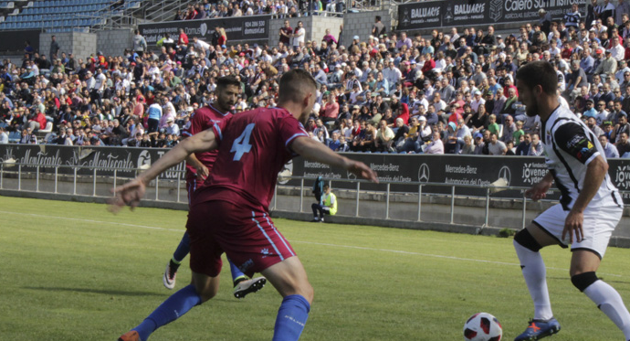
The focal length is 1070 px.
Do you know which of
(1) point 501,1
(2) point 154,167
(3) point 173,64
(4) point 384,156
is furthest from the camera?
(3) point 173,64

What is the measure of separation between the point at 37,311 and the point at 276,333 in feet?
11.2

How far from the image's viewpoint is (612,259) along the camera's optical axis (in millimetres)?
18032

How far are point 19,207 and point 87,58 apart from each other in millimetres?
27968

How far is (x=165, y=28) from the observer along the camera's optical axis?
1995 inches

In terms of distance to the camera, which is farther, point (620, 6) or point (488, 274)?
point (620, 6)

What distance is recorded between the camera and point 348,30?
44.4 meters

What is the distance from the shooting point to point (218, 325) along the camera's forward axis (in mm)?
8635

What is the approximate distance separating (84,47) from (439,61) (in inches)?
1069

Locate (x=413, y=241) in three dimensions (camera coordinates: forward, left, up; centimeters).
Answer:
(2084, -191, -139)

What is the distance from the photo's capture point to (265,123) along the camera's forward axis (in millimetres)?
6526

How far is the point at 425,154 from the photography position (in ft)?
88.6

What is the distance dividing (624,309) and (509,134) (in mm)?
19989

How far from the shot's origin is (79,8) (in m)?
60.9

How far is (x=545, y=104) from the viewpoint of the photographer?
7.68 metres

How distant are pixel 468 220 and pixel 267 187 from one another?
18616 millimetres

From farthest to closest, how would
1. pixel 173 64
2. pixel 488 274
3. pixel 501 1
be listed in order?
pixel 173 64, pixel 501 1, pixel 488 274

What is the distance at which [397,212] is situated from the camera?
86.4ft

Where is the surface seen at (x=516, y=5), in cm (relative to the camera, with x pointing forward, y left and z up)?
(3563, -671, 552)

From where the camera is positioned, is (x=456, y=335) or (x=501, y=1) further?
(x=501, y=1)

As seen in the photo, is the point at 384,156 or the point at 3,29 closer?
the point at 384,156

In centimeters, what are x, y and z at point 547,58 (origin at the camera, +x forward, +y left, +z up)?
(2975, -649, 314)

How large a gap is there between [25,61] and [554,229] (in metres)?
49.1
